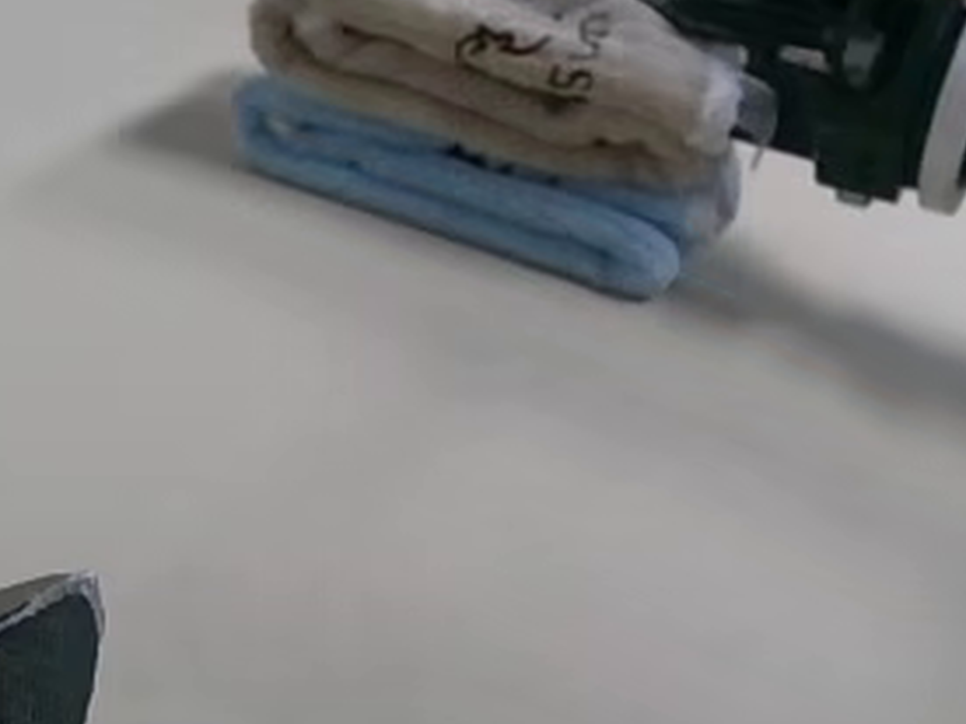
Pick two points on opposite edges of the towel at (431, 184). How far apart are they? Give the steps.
Actual size ~ 15.4 cm
Edges: (248, 154), (717, 233)
Size in pixels = sqrt((717 - 248)**2 + (233 - 154)**2) = 476 px
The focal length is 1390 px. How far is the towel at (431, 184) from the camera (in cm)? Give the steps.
Depth = focal length * actual size / size in pixels = 1390 * 15.4 / 476 = 45.0 cm
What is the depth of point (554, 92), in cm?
41.6
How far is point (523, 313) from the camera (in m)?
0.40
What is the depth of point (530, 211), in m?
0.43
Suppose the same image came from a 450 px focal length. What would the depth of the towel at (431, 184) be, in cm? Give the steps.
Depth = focal length * actual size / size in pixels = 450 * 15.4 / 476 = 14.6 cm
